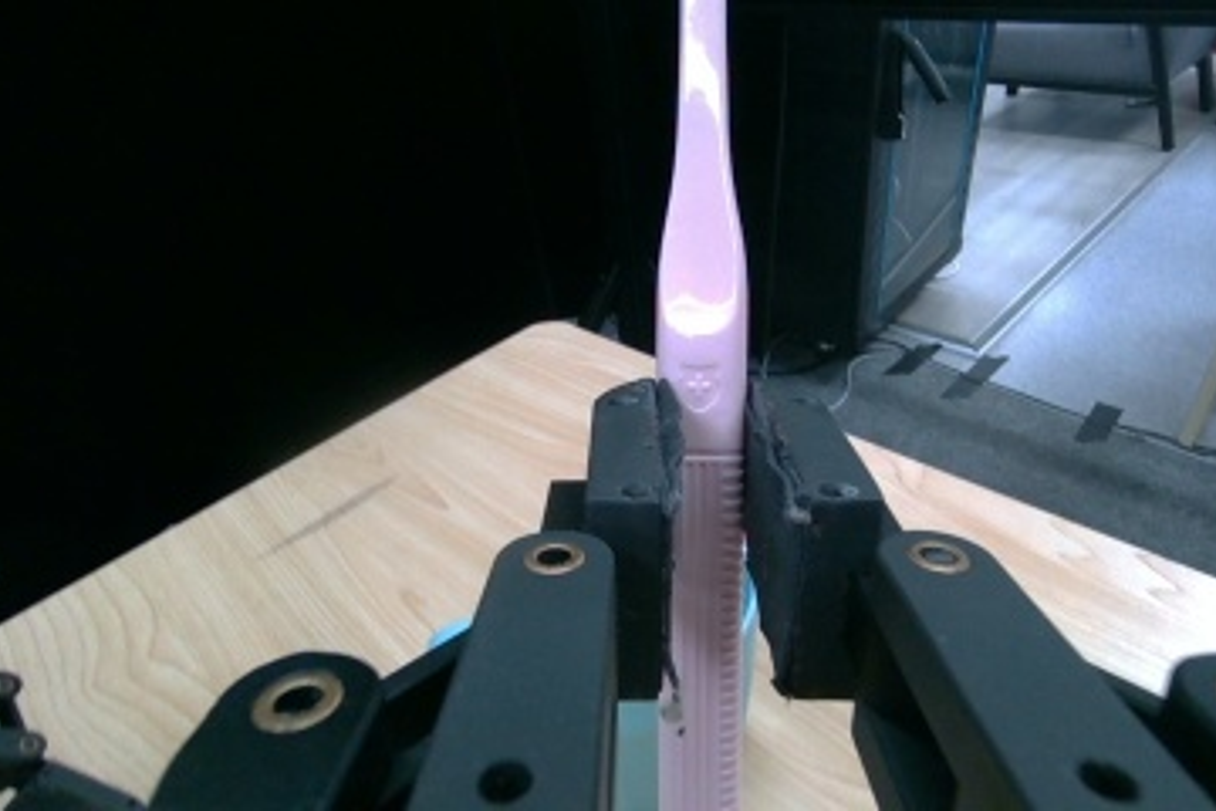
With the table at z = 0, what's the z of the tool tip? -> 223 mm
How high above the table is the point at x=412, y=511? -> 0 mm
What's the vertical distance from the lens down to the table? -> 295 mm
